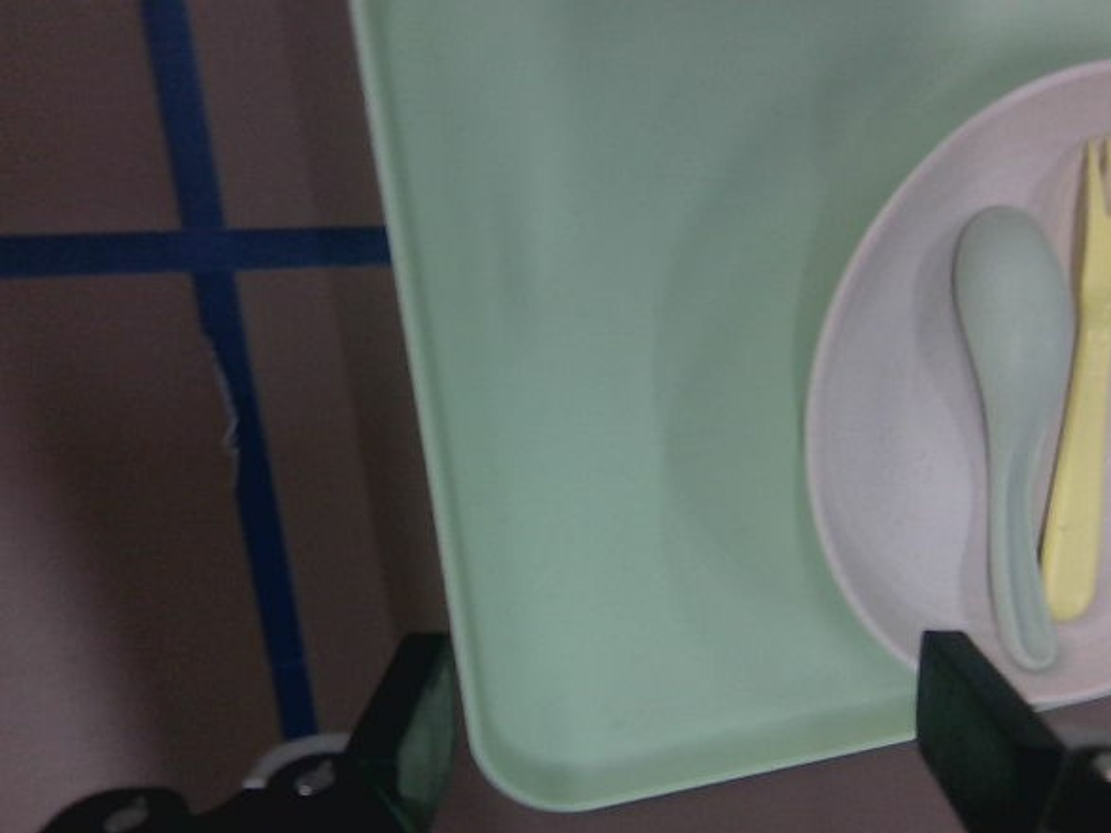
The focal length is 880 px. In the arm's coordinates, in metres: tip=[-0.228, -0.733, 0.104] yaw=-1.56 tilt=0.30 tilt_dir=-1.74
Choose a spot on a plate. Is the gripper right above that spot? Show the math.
Plate: at (887, 492)
Going straight down, the gripper lands at: (560, 495)
Error right in the image ≈ 0.104 m
Error up in the image ≈ -0.007 m
Image right, in the arm's axes = (cos(yaw), sin(yaw)) = (cos(-1.56), sin(-1.56)) = (0.011, -1.000)
Image up, in the arm's axes = (-sin(yaw), cos(yaw)) = (1.000, 0.011)
Move = error right · image right + error up · image up = 0.104 · (0.011, -1.000) + (-0.007) · (1.000, 0.011) = (-0.006, -0.104) m
Goal = tip + move = (-0.228, -0.733) + (-0.006, -0.104) = (-0.234, -0.837) m
Length of the move = √((-0.006)² + (-0.104)²) = 0.104 m
Lined up (within 0.02 m)? 0.104 ≥ 0.02, so no
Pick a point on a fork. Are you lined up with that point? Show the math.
Fork: at (1098, 378)
Going straight down, the gripper lands at: (560, 495)
Error right in the image ≈ 0.174 m
Error up in the image ≈ 0.025 m
Image right, in the arm's axes = (cos(yaw), sin(yaw)) = (cos(-1.56), sin(-1.56)) = (0.011, -1.000)
Image up, in the arm's axes = (-sin(yaw), cos(yaw)) = (1.000, 0.011)
Move = error right · image right + error up · image up = 0.174 · (0.011, -1.000) + 0.025 · (1.000, 0.011) = (0.027, -0.174) m
Goal = tip + move = (-0.228, -0.733) + (0.027, -0.174) = (-0.201, -0.907) m
Length of the move = √(0.027² + (-0.174)²) = 0.176 m
Lined up (within 0.02 m)? 0.176 ≥ 0.02, so no
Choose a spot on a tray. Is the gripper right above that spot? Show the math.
Tray: at (605, 378)
Going straight down, the gripper lands at: (560, 495)
Error right in the image ≈ 0.014 m
Error up in the image ≈ 0.034 m
Image right, in the arm's axes = (cos(yaw), sin(yaw)) = (cos(-1.56), sin(-1.56)) = (0.011, -1.000)
Image up, in the arm's axes = (-sin(yaw), cos(yaw)) = (1.000, 0.011)
Move = error right · image right + error up · image up = 0.014 · (0.011, -1.000) + 0.034 · (1.000, 0.011) = (0.034, -0.014) m
Goal = tip + move = (-0.228, -0.733) + (0.034, -0.014) = (-0.194, -0.747) m
Length of the move = √(0.034² + (-0.014)²) = 0.037 m
Lined up (within 0.02 m)? 0.037 ≥ 0.02, so no
